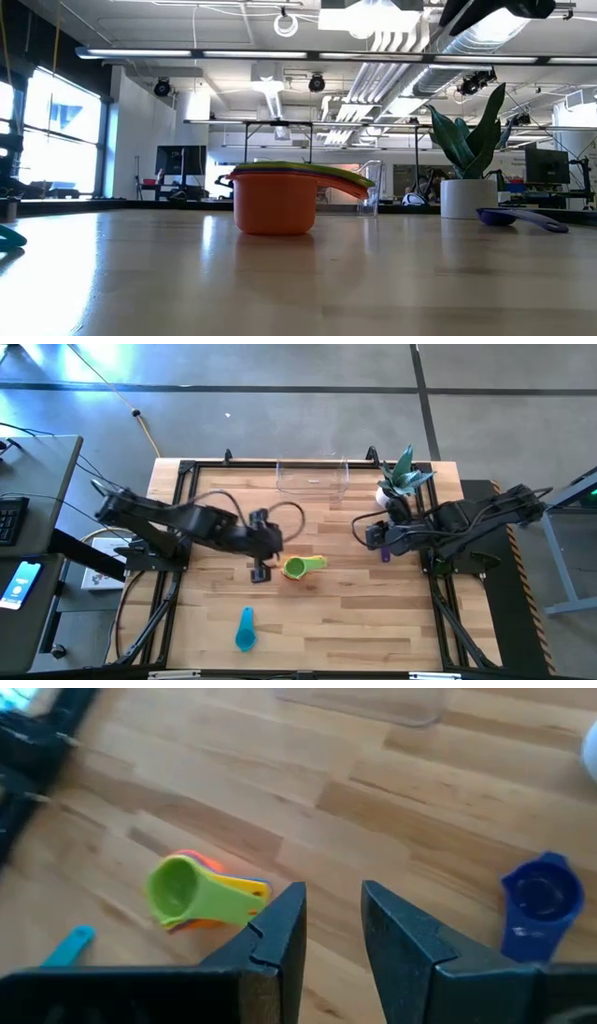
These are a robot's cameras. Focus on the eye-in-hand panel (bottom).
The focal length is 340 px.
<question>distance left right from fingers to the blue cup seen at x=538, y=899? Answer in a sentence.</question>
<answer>The left-right offset of the blue cup seen at x=538, y=899 with respect to the end effector is 18.8 cm right.</answer>
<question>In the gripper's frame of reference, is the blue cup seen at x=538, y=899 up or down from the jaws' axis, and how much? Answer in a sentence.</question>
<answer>Relative to where the jaws point in the wrist view, the blue cup seen at x=538, y=899 is 9.4 cm down.</answer>
